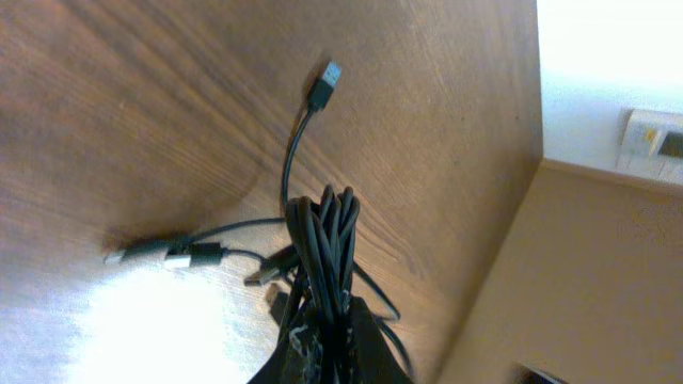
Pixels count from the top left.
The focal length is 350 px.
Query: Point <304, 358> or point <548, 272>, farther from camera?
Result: Point <548, 272>
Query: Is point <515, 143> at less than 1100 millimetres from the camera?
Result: Yes
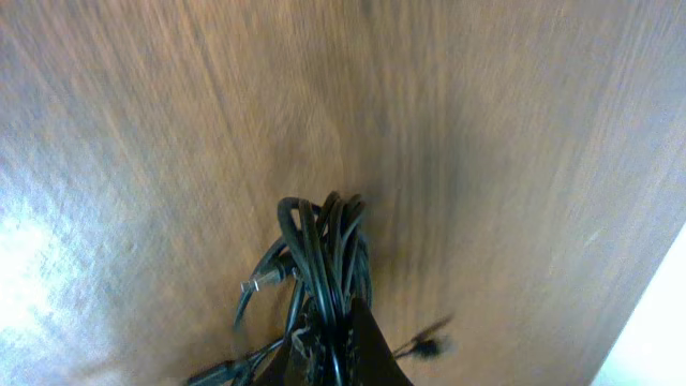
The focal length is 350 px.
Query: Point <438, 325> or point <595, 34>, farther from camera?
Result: Point <438, 325>
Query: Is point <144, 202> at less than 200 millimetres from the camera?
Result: Yes
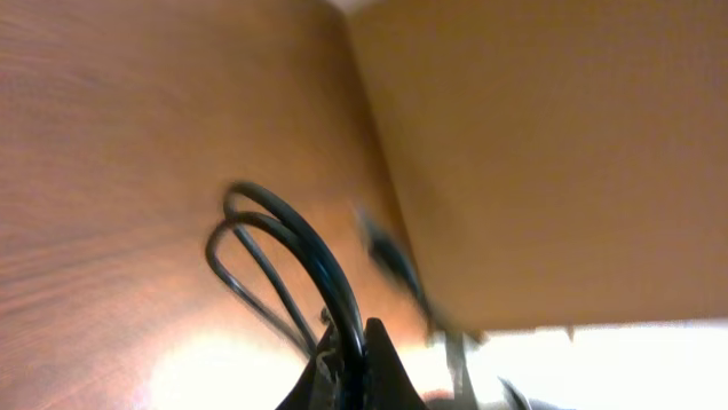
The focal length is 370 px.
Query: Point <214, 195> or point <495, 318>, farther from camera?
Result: Point <495, 318>
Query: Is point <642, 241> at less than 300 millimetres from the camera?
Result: No
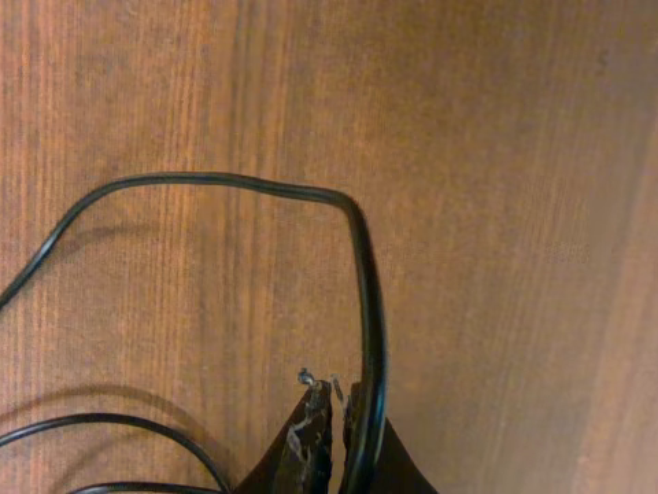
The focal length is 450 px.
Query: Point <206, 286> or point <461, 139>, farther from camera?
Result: Point <461, 139>
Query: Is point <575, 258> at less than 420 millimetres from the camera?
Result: Yes
